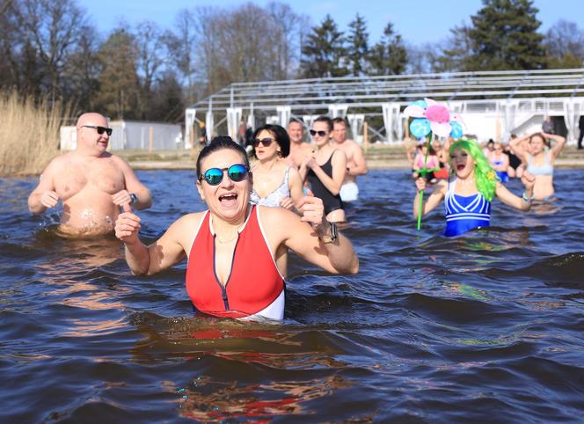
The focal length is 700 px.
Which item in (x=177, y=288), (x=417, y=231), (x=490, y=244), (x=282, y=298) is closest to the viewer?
(x=282, y=298)

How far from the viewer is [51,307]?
5.09m

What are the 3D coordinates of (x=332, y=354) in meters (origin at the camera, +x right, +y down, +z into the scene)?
(0.23, 0.80, 3.95)

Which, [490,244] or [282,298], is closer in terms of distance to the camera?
[282,298]

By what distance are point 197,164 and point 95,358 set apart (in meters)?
1.24

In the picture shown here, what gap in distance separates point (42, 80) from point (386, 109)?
2778 centimetres

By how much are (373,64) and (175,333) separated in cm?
6148

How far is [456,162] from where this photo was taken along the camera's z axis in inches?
301

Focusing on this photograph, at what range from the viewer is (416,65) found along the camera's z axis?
68000 mm

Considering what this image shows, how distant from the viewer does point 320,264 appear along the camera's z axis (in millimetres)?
4094

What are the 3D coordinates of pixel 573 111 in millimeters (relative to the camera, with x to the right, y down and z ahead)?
(14216, -5095, 35281)

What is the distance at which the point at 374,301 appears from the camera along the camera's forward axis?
17.8 ft

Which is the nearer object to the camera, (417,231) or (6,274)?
(6,274)

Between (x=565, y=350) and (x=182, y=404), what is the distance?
2.22 m

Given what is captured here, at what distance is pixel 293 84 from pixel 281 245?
49633 mm

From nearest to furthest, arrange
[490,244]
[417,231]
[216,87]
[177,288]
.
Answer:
[177,288] < [490,244] < [417,231] < [216,87]

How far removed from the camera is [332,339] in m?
4.18

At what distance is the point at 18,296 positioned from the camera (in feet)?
17.9

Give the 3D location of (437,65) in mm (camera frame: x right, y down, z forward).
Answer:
(12882, -12960, 61719)

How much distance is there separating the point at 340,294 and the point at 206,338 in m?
1.81

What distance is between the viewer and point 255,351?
12.8 ft

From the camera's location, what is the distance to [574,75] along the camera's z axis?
138 ft

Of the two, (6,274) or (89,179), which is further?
(89,179)
